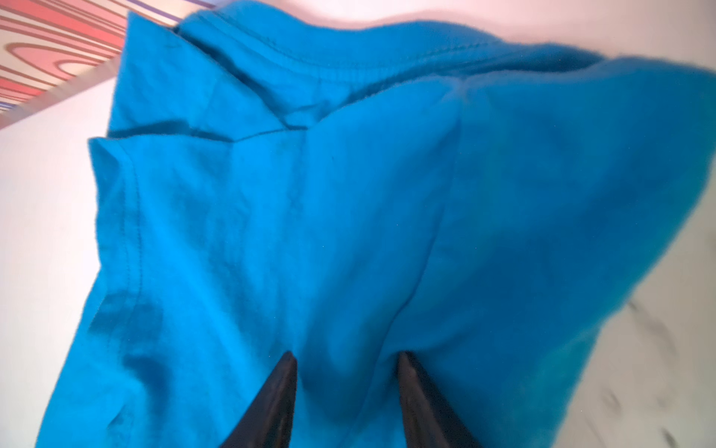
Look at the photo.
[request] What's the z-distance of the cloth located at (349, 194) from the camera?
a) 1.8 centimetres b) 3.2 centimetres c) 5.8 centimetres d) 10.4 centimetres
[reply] d)
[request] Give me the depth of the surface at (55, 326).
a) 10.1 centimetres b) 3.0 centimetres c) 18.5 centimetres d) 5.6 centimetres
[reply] c)
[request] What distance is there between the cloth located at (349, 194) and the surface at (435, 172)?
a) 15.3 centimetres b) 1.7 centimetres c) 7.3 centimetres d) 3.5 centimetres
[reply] d)
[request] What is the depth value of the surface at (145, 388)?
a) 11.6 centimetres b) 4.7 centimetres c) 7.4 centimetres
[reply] a)
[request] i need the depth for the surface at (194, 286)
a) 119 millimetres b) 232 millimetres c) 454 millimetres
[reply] a)
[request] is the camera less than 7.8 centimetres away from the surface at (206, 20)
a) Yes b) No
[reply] b)
